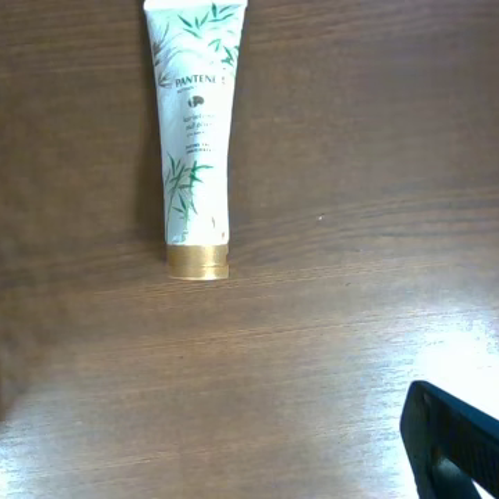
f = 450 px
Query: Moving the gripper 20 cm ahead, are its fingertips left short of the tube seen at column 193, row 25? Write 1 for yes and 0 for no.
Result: 1
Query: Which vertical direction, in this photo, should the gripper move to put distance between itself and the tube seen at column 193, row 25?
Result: down
